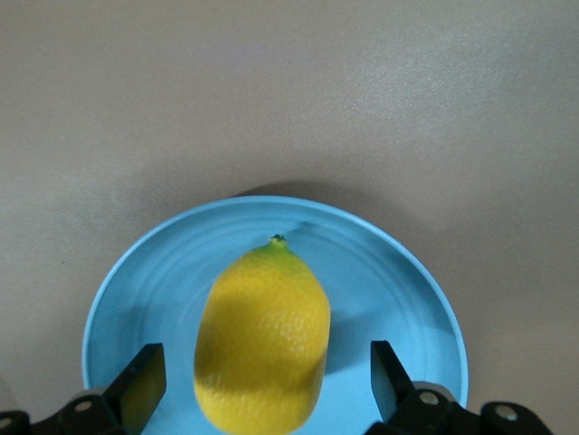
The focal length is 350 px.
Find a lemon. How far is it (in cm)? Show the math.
Pixel: (262, 336)
Endpoints: (200, 325), (327, 347)
Size in pixels = √((327 − 200)² + (347 − 325)²) = 129 px
Actual size ≈ 5.4 cm
Distance from the camera = focal length × actual size ÷ size in pixels = 350 × 5.4 ÷ 129 = 14.7 cm
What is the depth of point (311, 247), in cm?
17.9
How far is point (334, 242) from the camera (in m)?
0.17
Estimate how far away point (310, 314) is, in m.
0.14
